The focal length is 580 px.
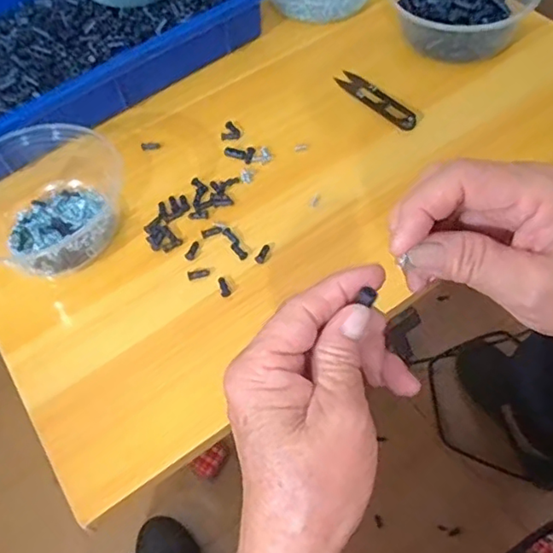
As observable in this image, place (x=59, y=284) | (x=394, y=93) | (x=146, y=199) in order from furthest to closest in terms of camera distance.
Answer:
(x=394, y=93) → (x=146, y=199) → (x=59, y=284)

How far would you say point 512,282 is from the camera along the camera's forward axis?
0.22 meters

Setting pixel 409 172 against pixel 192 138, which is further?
pixel 192 138

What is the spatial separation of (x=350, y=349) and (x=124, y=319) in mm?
245

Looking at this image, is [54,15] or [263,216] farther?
[54,15]

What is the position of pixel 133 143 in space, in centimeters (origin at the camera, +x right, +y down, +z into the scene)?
(-13.5, -12.6, 55.0)

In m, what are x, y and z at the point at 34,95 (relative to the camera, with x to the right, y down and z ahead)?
(-0.237, -0.179, 0.575)

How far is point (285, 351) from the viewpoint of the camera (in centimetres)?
23.1

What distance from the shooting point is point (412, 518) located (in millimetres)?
829

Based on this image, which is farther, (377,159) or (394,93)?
(394,93)

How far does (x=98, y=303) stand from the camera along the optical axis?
44.8 centimetres

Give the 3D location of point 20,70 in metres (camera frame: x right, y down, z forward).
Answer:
(-0.262, -0.212, 0.600)

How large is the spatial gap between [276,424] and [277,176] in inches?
12.54

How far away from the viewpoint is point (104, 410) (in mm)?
406

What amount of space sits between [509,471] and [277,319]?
697 millimetres

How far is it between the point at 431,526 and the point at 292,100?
622mm

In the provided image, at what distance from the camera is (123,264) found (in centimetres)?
46.5

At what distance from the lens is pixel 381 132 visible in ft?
1.70

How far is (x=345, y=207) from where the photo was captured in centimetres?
47.8

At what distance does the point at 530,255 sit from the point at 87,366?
315mm

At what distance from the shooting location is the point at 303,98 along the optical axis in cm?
55.9

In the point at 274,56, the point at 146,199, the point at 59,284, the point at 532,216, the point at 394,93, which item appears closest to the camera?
the point at 532,216
